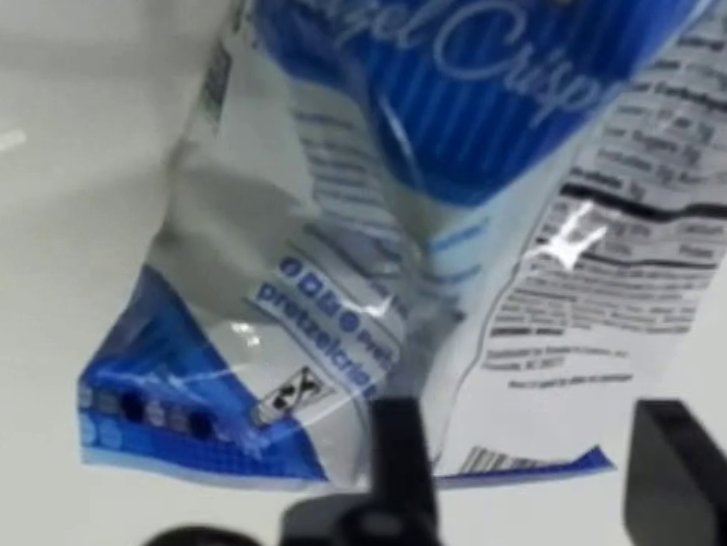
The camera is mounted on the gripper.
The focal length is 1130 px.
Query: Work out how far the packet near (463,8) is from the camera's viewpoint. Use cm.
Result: 15.5 centimetres
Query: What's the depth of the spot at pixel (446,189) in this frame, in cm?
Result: 16.5 centimetres
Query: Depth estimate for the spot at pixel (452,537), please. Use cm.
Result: 30.5 centimetres
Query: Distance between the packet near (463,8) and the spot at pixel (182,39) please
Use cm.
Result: 7.5 centimetres
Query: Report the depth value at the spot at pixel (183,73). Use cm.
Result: 21.7 centimetres
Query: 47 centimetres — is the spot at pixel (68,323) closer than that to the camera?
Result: yes
